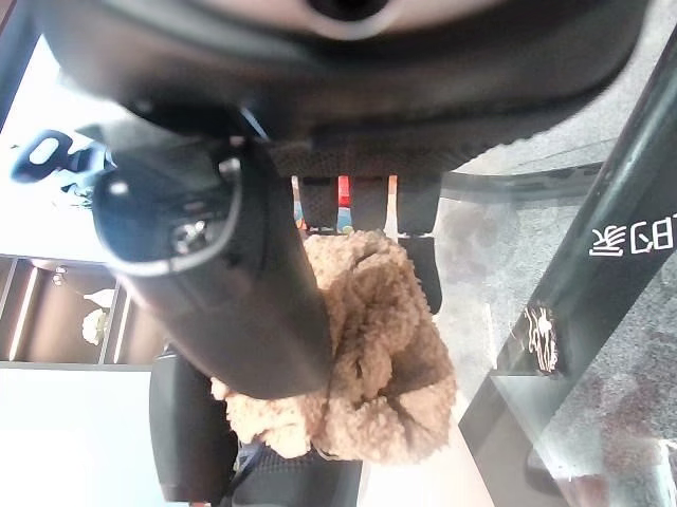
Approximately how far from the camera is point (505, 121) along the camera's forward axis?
0.185 ft

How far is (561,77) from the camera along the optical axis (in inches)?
1.98

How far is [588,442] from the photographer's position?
0.246 metres

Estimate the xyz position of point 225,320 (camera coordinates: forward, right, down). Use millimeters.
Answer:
(57, -20, 10)

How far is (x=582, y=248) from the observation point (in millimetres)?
252

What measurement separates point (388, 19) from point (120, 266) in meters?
0.054

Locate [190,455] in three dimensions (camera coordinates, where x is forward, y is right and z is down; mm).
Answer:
(152, -70, 92)

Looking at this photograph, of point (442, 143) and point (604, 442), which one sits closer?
point (442, 143)

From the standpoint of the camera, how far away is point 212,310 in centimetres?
5.4

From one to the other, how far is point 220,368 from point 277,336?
0.050 ft

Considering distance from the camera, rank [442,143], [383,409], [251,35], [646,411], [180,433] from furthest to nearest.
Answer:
[646,411]
[180,433]
[383,409]
[442,143]
[251,35]

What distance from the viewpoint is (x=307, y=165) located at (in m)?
0.070

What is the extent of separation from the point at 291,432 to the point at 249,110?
0.256ft

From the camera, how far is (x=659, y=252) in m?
0.208

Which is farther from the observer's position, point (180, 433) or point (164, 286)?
point (180, 433)

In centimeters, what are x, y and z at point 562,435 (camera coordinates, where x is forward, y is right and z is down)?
(26.9, 19.3, 14.7)

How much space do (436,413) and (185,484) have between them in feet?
0.446

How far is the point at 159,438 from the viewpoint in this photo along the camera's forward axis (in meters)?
0.152

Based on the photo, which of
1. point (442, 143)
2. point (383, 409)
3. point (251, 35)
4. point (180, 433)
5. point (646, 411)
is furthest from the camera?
point (646, 411)

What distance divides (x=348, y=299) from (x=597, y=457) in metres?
0.281

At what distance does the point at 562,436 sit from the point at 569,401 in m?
0.032

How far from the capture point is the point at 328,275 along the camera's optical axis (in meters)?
0.098

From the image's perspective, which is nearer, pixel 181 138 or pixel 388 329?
pixel 181 138
